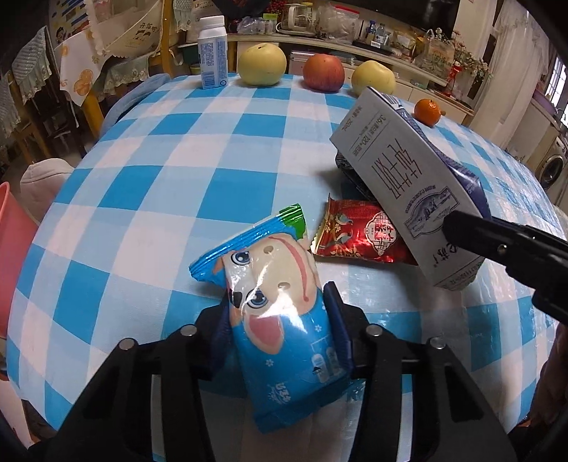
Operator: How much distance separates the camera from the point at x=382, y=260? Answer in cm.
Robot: 13.4 cm
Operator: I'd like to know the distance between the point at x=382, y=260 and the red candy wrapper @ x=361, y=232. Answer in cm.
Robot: 2.4 cm
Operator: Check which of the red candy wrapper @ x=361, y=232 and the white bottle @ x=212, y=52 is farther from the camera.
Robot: the white bottle
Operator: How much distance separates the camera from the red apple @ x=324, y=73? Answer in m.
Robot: 0.284 m
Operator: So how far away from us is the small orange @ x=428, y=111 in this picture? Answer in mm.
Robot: 287 mm
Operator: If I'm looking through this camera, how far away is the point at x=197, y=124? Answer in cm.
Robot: 23.1 cm
